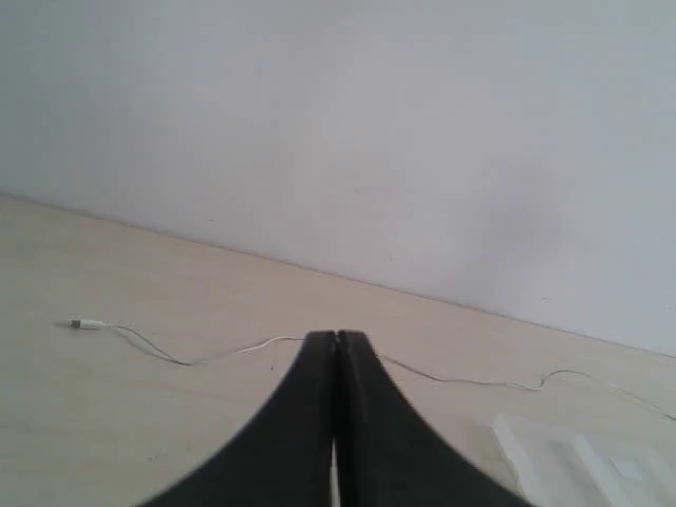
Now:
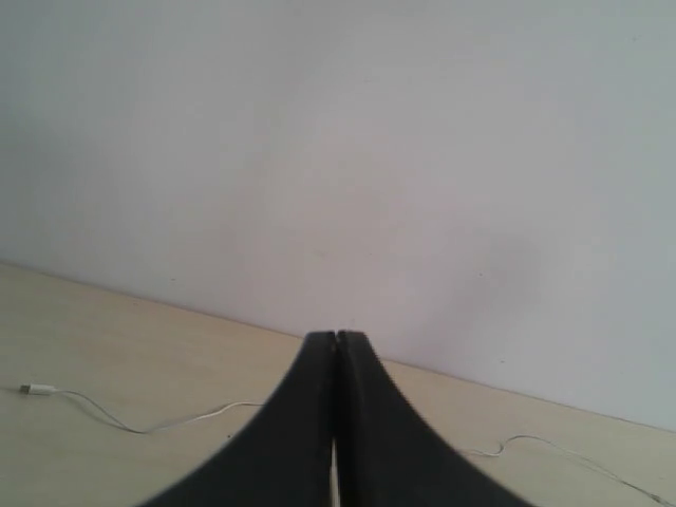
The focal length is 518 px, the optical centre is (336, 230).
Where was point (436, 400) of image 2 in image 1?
[476, 336]
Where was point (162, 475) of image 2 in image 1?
[210, 404]
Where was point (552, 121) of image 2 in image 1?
[608, 41]
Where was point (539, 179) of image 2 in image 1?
[590, 105]
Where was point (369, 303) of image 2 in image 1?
[407, 241]
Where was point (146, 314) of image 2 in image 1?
[187, 253]
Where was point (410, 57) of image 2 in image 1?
out of view
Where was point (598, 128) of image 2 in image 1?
[658, 47]
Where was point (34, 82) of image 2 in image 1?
[62, 19]
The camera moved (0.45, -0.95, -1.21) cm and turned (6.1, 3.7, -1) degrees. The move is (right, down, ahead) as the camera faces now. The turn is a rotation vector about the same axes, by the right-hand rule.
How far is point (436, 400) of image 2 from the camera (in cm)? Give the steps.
Match in image 1: (476, 336)
Lens distortion: small
With the camera's turn undone = (476, 336) rotated by (-6.1, -3.7, 1) degrees = (442, 395)
Parallax in x = 442 − 436 = 6 px, too small to triangulate
Depth ≈ 70.3 cm
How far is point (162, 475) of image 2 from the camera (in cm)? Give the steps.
Match in image 1: (210, 404)
Lens distortion: small
With the camera's turn undone = (210, 404) rotated by (-6.1, -3.7, 1) degrees = (164, 469)
Parallax in y = 469 − 475 = -6 px, too small to triangulate
Depth ≈ 41.9 cm
